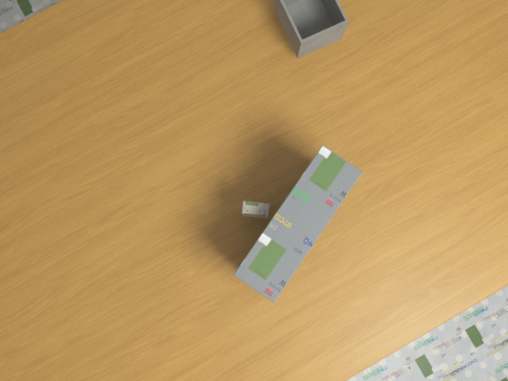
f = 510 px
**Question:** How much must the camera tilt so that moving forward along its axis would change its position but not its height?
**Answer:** About 84 degrees

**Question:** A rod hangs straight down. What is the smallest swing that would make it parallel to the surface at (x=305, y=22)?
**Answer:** About 90 degrees

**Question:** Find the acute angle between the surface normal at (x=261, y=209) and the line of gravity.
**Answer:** About 0 degrees

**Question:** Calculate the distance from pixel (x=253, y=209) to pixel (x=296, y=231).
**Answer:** About 75 millimeters

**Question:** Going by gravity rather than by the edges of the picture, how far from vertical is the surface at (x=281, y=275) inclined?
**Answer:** About 90 degrees

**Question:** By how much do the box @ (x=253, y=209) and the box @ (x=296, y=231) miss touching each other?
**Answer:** About 6 millimeters

